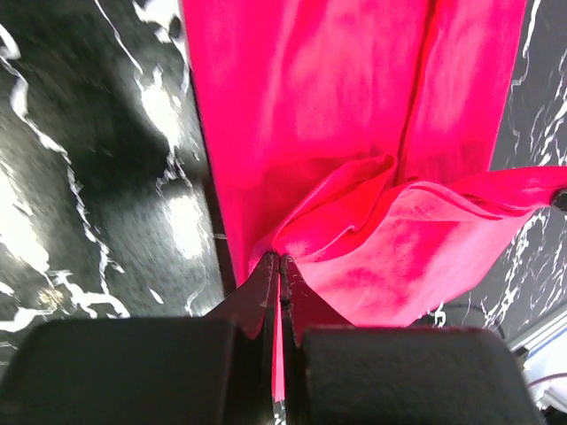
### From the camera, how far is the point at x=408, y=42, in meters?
0.198 m

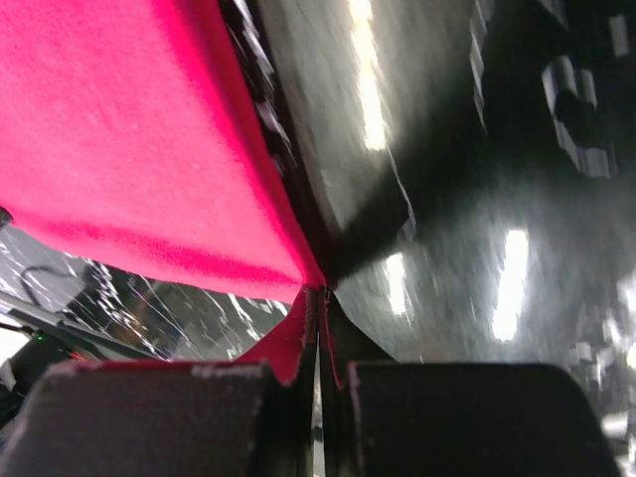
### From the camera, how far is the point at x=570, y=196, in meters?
0.089 m

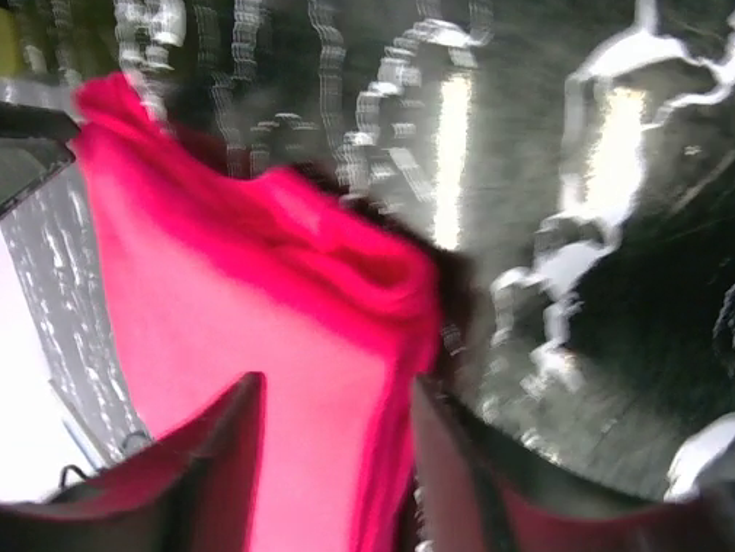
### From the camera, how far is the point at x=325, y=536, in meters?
0.217 m

